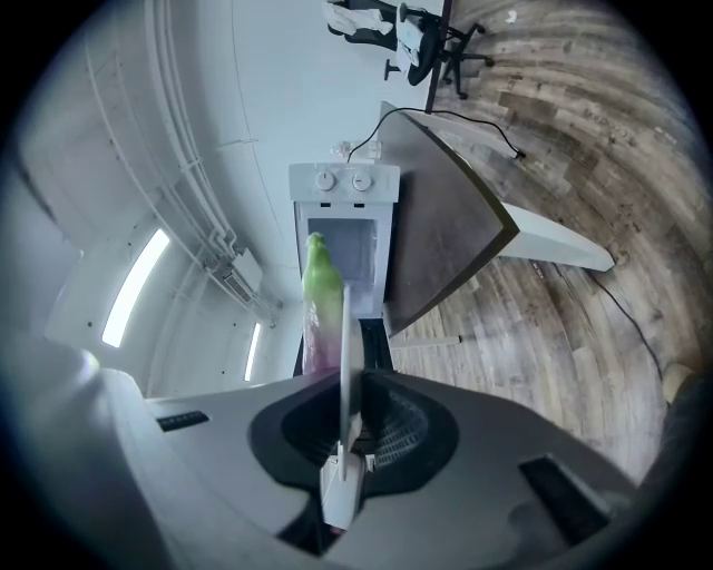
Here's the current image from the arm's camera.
Please tell me the depth of the eggplant at x=319, y=300 as seen from the camera.
10.9 centimetres

Depth difference? the spot at x=476, y=354 vs. the spot at x=501, y=265.
17.8 centimetres

Tell me if the spot at x=332, y=228 is beyond 28 centimetres from the camera. True or false?
true

